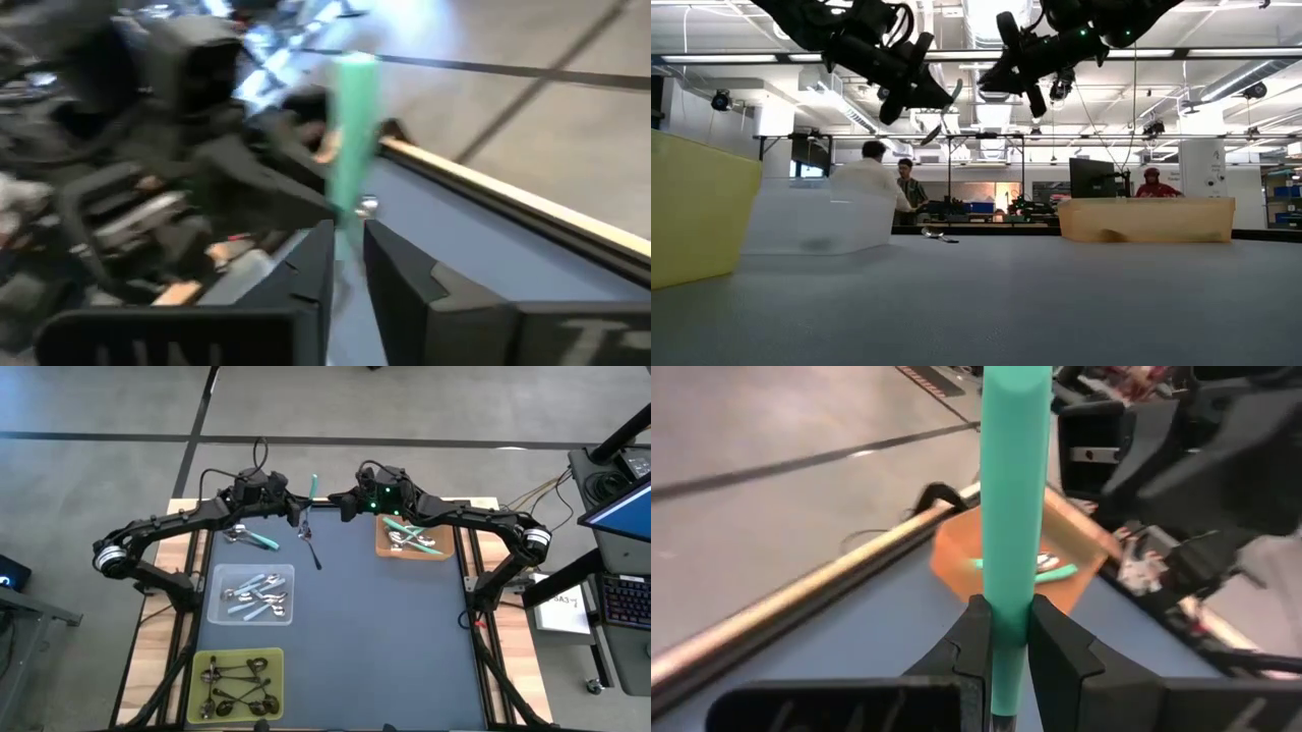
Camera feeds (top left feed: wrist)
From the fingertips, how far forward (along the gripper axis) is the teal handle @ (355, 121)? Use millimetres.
33 millimetres

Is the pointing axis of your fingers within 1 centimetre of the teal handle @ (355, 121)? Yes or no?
no

